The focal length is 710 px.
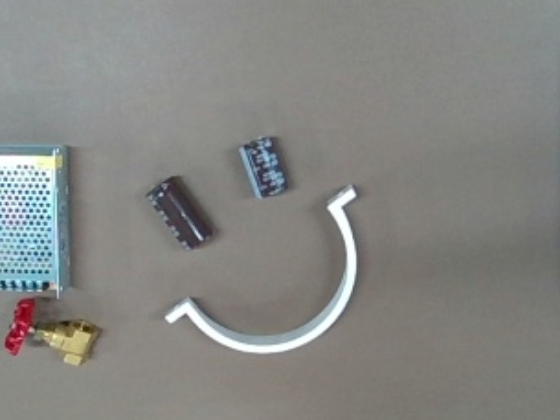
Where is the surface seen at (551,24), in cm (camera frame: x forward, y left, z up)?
(60.4, -22.6, 15.4)

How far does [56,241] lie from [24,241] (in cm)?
2.8

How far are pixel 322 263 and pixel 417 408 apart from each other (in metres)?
0.164

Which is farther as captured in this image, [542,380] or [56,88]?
[542,380]

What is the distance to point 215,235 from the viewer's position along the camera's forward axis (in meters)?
0.634

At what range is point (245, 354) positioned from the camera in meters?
0.653

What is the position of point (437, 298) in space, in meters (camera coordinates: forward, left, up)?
(0.644, -0.140, -0.079)

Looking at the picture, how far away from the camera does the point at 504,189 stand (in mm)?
628

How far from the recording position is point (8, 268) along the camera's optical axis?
60.5 cm

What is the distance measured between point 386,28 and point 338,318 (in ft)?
0.843

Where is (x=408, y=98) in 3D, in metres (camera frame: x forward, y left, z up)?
(0.614, -0.109, 0.095)

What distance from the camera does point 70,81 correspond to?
2.001 ft

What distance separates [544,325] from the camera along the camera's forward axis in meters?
0.649

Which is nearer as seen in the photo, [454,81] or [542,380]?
[454,81]

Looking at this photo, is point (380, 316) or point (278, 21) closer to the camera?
point (278, 21)

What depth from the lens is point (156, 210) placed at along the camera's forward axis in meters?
0.628

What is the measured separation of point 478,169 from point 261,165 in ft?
0.617

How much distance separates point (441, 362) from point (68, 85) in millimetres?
415

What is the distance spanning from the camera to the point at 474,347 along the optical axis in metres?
0.652

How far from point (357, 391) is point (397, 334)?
0.215 ft

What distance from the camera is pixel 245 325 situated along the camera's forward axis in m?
0.648
